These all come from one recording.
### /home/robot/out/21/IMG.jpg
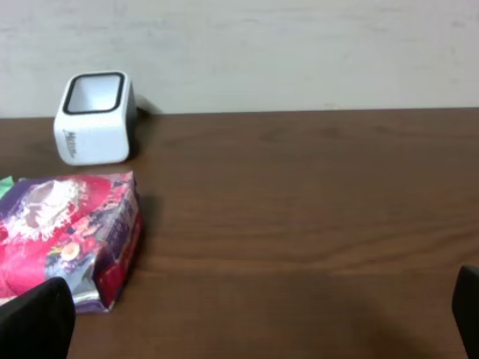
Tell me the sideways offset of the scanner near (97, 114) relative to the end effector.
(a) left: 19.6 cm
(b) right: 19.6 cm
a
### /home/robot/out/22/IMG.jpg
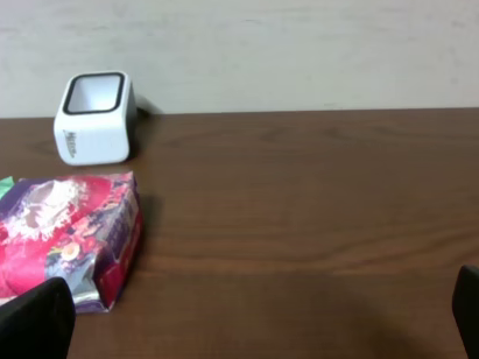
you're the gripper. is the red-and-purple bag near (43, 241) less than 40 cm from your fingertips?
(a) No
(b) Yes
b
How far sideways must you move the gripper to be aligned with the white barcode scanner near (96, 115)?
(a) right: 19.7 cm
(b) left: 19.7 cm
b
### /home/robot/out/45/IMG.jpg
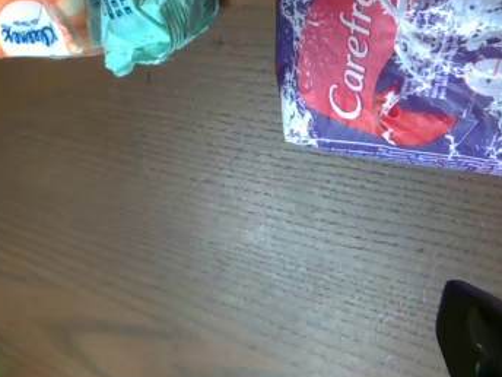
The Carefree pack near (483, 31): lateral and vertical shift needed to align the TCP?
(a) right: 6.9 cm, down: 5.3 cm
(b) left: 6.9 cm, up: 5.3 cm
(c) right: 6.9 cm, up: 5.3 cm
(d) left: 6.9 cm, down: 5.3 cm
c
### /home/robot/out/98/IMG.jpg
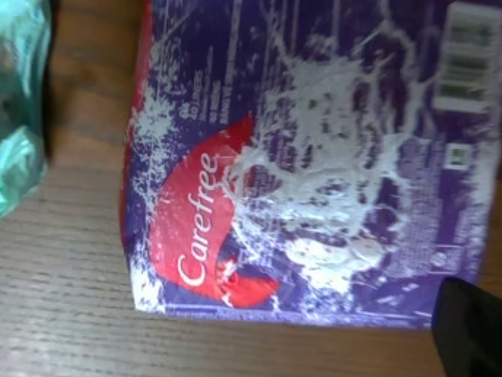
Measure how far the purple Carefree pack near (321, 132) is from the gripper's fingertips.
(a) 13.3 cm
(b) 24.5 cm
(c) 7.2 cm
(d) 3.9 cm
c
